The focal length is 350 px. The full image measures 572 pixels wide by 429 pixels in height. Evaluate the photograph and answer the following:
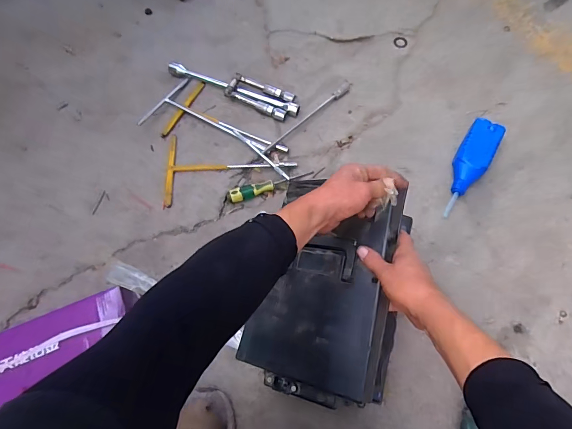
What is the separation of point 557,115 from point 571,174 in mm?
135

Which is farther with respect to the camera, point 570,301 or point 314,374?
point 570,301

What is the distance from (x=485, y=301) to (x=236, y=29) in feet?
2.87

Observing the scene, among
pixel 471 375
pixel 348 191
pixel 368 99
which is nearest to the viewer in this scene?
pixel 471 375

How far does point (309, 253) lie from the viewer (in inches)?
21.32

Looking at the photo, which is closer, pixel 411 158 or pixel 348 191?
pixel 348 191

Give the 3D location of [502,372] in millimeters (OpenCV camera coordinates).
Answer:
(182, 133, 293)

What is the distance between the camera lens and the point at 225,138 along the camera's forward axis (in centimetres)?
80.8

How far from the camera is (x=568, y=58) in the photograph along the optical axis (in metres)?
0.86

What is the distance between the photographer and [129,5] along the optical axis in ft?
3.20

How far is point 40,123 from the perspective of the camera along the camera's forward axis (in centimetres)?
82.0

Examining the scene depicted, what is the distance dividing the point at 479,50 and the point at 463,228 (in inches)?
19.12

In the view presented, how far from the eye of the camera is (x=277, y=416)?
602mm

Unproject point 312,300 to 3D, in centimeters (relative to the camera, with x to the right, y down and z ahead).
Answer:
(4.0, 12.7, 51.7)

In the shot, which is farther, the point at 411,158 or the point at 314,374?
the point at 411,158

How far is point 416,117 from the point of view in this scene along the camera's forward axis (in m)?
0.82

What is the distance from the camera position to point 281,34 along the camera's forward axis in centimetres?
92.6

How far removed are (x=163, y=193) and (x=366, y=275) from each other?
482 millimetres

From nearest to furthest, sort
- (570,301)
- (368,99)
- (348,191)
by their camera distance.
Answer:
(348,191) < (570,301) < (368,99)

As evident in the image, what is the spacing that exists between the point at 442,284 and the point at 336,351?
310 mm

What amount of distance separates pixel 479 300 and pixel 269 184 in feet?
1.54

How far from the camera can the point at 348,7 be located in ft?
3.02

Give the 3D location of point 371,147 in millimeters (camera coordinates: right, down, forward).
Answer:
(195, -152, 793)
